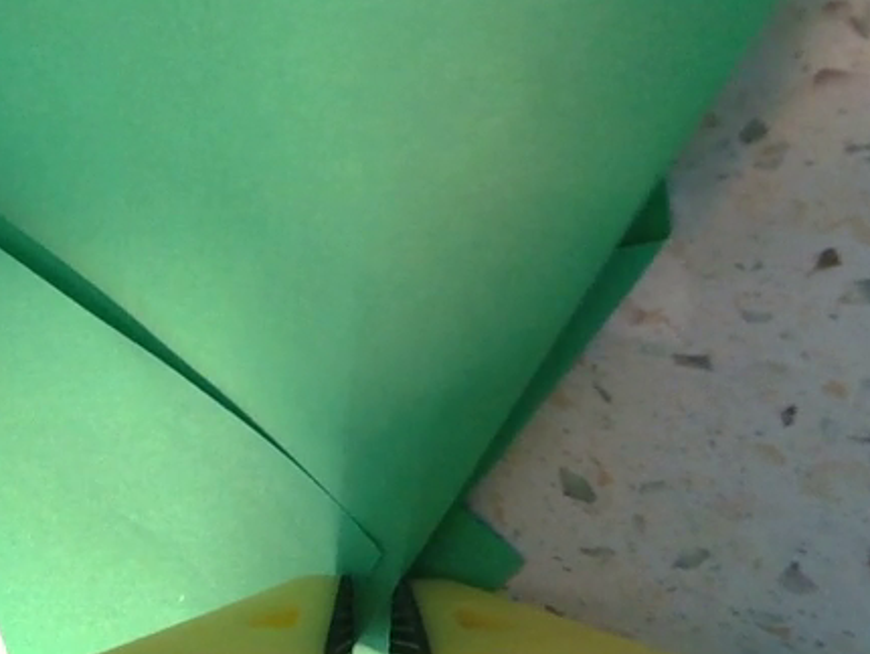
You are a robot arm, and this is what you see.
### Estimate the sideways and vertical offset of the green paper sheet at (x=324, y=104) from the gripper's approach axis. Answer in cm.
0.6 left and 5.6 up

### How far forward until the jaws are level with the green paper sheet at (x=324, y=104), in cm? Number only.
1.3

